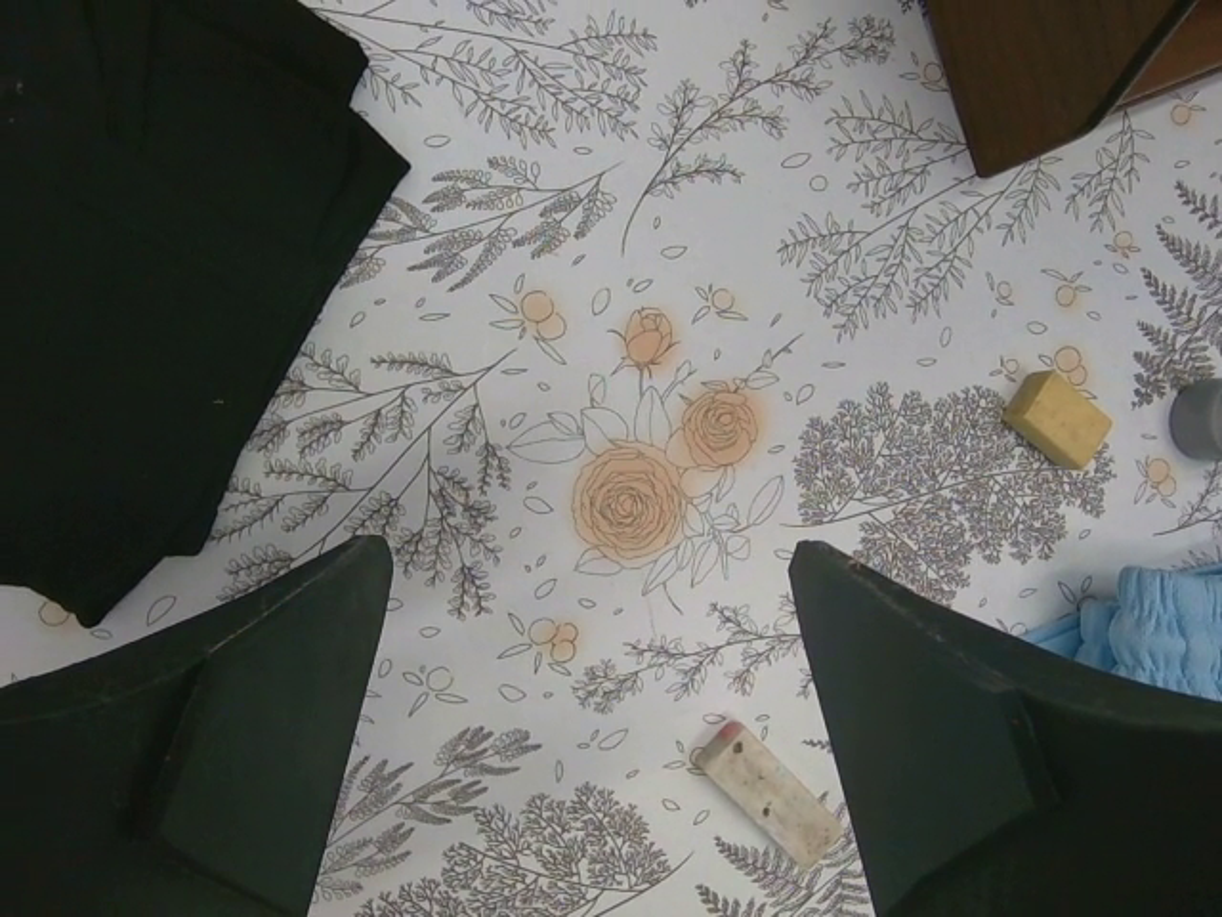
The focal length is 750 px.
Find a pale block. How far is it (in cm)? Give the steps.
Location: (1051, 411)
Endpoints: (1020, 388), (1097, 451)
Apparent size = sqrt((1097 - 1020)^2 + (451 - 388)^2) = 99 px
True size: about 3.6 cm
Distance = focal length * true size / apparent size = 750 * 3.6 / 99 = 27.3 cm
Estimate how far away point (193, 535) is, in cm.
22.3
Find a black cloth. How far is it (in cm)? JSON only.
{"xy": [193, 176], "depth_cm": 21.4}
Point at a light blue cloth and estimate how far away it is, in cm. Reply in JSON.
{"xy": [1156, 635], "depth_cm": 24.7}
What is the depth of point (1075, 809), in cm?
6.3
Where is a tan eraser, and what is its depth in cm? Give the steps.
Location: (736, 759)
Endpoints: (714, 739), (825, 850)
Apparent size = sqrt((825 - 714)^2 + (850 - 739)^2) = 157 px
True size: about 5.5 cm
Distance = focal length * true size / apparent size = 750 * 5.5 / 157 = 26.3 cm
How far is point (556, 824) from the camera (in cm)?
25.2
